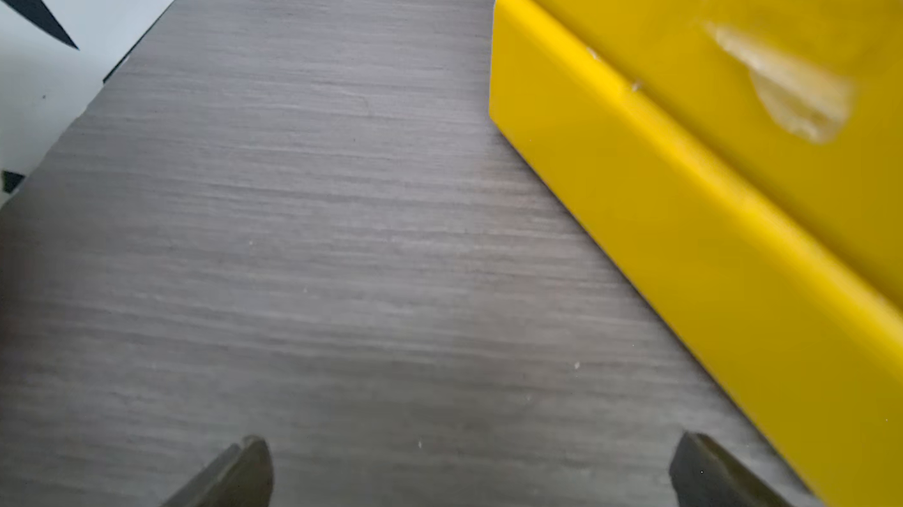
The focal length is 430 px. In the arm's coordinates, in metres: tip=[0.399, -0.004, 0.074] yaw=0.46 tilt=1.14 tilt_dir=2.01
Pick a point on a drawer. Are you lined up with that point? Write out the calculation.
Drawer: at (830, 0)
Going straight down, the gripper lands at: (458, 502)
Offset right in the image ≈ 0.074 m
Offset up in the image ≈ 0.067 m
Image right, in the arm's axes = (cos(yaw), sin(yaw)) = (cos(0.46), sin(0.46)) = (0.896, 0.444)
Image up, in the arm's axes = (-sin(yaw), cos(yaw)) = (-0.444, 0.896)
Move = offset right · image right + offset up · image up = 0.074 · (0.896, 0.444) + 0.067 · (-0.444, 0.896) = (0.037, 0.093) m
New position = tip + move = (0.399, -0.004) + (0.037, 0.093) = (0.436, 0.089) m
Length of the move = √(0.037² + 0.093²) = 0.100 m
Lined up (within 0.02 m)? 0.100 ≥ 0.02, so no
